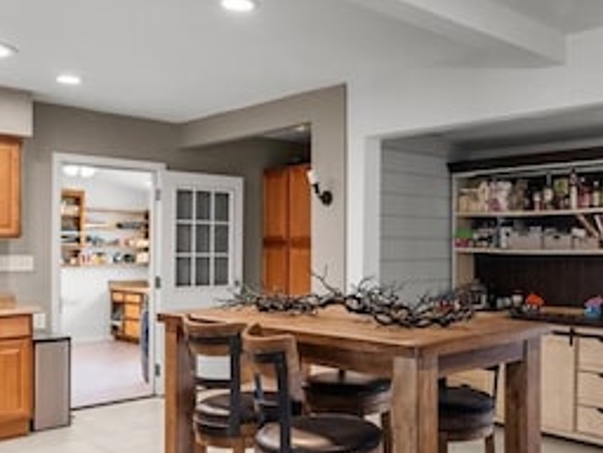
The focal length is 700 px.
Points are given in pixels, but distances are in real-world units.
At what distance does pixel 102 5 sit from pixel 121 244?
7.24m

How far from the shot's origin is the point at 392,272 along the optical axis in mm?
4860

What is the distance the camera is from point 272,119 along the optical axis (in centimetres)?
540

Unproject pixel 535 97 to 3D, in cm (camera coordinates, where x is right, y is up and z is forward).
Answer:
(130, 71, 369)

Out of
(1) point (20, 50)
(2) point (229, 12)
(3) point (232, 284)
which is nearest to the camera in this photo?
(2) point (229, 12)

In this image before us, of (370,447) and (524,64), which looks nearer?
(370,447)

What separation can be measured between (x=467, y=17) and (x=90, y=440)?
12.3 ft

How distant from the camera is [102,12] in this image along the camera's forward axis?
142 inches

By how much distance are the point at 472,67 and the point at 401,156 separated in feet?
3.64

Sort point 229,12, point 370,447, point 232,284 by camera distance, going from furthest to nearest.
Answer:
point 232,284, point 229,12, point 370,447

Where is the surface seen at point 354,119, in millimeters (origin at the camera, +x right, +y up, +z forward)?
(381, 716, 4708)

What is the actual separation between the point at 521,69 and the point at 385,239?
5.08ft

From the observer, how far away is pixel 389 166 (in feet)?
15.9

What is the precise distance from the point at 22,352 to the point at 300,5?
3.26 m

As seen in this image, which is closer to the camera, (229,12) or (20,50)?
(229,12)

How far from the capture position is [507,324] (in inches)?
93.0

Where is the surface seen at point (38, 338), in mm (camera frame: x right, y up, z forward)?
(-1792, -795, 5410)

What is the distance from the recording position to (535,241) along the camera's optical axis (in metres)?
5.08

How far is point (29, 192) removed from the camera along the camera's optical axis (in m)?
5.77

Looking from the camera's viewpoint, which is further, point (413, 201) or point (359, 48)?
point (413, 201)

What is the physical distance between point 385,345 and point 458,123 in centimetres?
234

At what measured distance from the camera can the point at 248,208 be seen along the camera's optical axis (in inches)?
273

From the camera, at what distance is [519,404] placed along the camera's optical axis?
236cm
